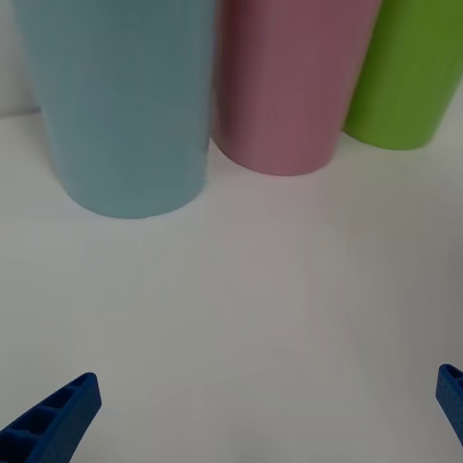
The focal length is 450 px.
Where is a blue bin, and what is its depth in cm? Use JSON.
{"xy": [114, 58], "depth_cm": 31.9}
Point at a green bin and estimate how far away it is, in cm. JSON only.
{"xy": [429, 24], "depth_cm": 46.1}
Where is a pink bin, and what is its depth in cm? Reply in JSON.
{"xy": [297, 36], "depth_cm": 39.4}
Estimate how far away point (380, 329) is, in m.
0.385
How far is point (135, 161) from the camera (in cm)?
39.1
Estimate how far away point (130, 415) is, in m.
0.308
